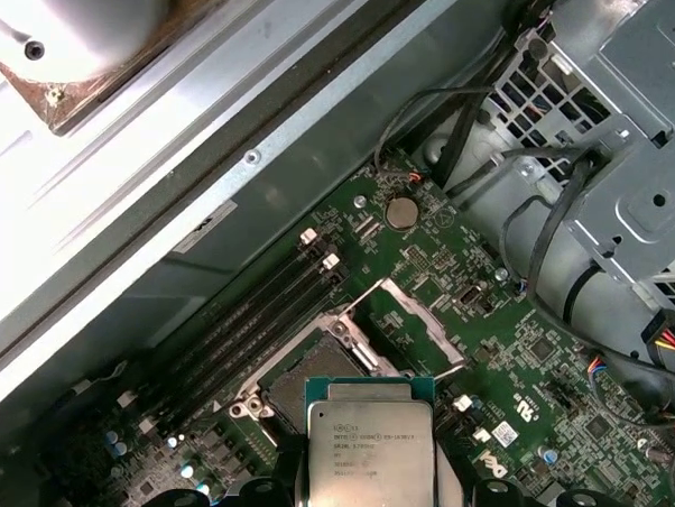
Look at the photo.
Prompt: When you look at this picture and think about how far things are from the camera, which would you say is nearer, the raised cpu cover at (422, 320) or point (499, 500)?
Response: point (499, 500)

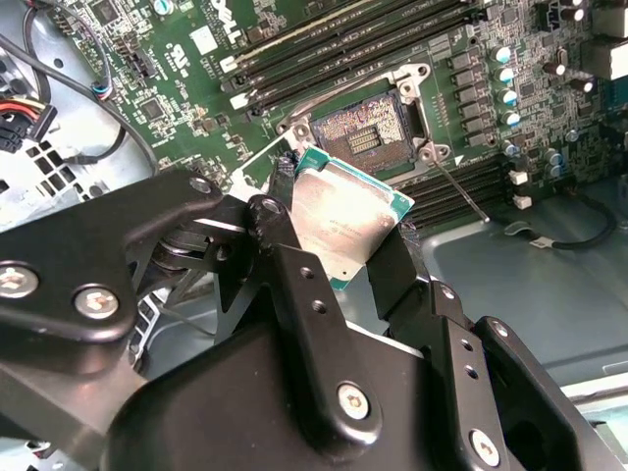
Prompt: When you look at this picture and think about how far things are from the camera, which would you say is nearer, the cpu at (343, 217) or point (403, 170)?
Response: the cpu at (343, 217)

